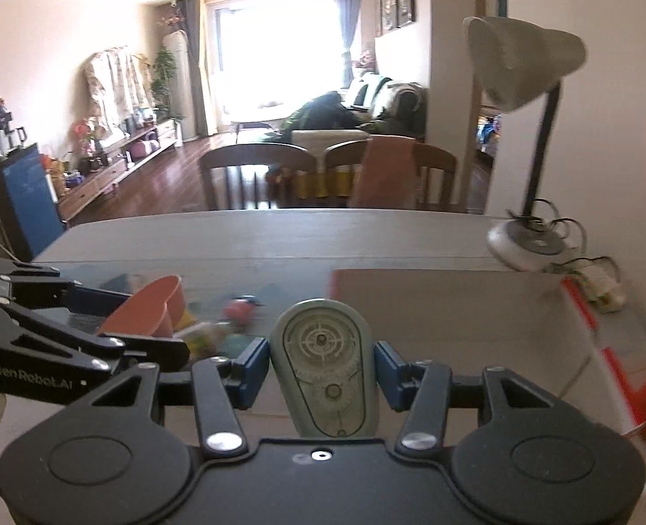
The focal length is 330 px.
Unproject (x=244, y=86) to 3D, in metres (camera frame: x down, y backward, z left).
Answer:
(-2.559, -4.225, 1.130)

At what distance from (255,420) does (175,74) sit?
481.1 centimetres

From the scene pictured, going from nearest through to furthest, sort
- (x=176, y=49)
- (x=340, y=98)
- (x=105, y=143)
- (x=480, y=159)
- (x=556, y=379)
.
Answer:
(x=556, y=379)
(x=340, y=98)
(x=105, y=143)
(x=480, y=159)
(x=176, y=49)

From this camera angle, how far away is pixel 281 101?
3881mm

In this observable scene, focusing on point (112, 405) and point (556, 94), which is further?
point (556, 94)

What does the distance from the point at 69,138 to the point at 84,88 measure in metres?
0.60

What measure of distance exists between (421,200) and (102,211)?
2.83m

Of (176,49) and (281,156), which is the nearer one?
(281,156)

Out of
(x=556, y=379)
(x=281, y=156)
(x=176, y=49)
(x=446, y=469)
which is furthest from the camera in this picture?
(x=176, y=49)

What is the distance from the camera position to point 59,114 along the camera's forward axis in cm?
210.9

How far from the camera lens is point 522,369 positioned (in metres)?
0.32

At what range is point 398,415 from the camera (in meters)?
0.28

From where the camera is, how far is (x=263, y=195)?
2.47 metres

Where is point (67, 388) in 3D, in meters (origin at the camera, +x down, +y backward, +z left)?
(0.051, -0.098, 0.105)

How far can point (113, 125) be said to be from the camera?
2.84 m

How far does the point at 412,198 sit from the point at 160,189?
9.215 feet

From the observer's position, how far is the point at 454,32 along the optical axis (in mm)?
1496

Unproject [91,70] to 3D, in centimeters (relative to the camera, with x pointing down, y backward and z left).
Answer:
(-196.6, -231.4, 234.8)

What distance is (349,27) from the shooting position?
3.69m

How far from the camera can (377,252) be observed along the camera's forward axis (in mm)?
530

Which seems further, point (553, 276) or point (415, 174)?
point (415, 174)

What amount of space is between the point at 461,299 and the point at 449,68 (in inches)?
74.09

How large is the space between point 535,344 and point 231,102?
16.359 ft
